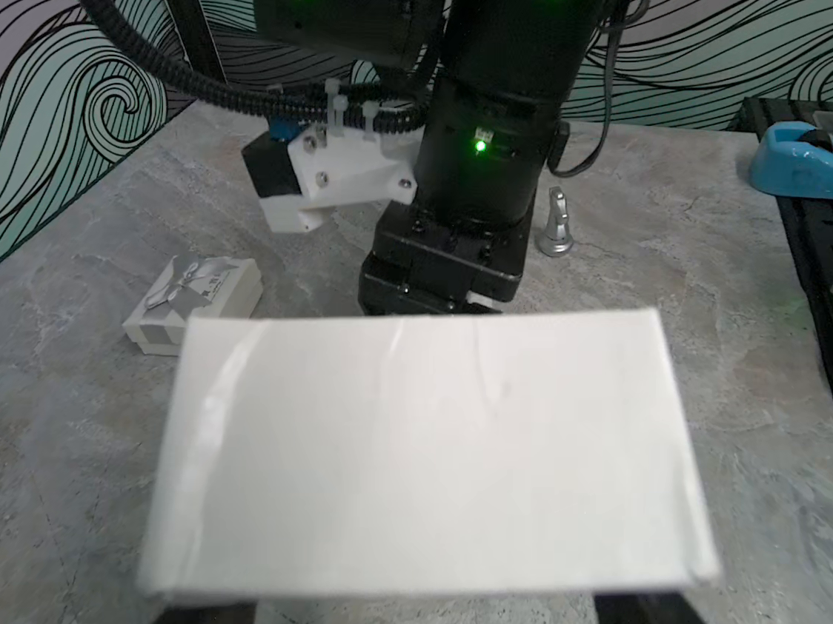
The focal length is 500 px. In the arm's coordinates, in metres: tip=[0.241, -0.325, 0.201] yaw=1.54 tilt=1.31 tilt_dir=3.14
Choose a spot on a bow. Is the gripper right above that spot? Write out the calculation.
Bow: at (193, 301)
Going straight down, the gripper lands at: (427, 540)
Gap right in the image: about -0.191 m
Gap up in the image: about 0.219 m
Image right, in the arm's axes = (cos(yaw), sin(yaw)) = (cos(1.54), sin(1.54)) = (0.031, 1.000)
Image up, in the arm's axes = (-sin(yaw), cos(yaw)) = (-1.000, 0.031)
Move = gap right * image right + gap up * image up = -0.191 * (0.031, 1.000) + 0.219 * (-1.000, 0.031) = (-0.225, -0.184) m
New position = tip + move = (0.241, -0.325) + (-0.225, -0.184) = (0.016, -0.509) m
Distance to move = sqrt((-0.225)^2 + (-0.184)^2) = 0.291 m
Lined up (within 0.02 m)? 0.291 >= 0.02, so no
